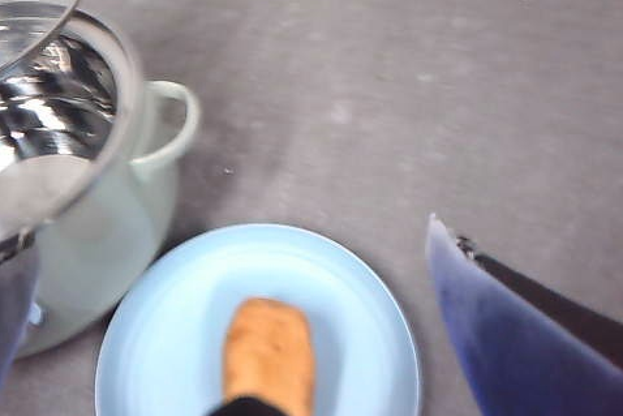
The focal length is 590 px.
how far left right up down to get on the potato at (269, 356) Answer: 1.9 cm to the right and 16.9 cm down in the tool frame.
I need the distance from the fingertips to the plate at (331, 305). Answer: 29.5 cm from the fingertips.
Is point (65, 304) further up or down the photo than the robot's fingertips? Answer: Point (65, 304) is further down in the photo.
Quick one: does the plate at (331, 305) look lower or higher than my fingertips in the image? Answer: In the image, the plate at (331, 305) appears lower than the fingertips.
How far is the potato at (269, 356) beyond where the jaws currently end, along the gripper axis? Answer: 15.2 cm in the pointing direction.
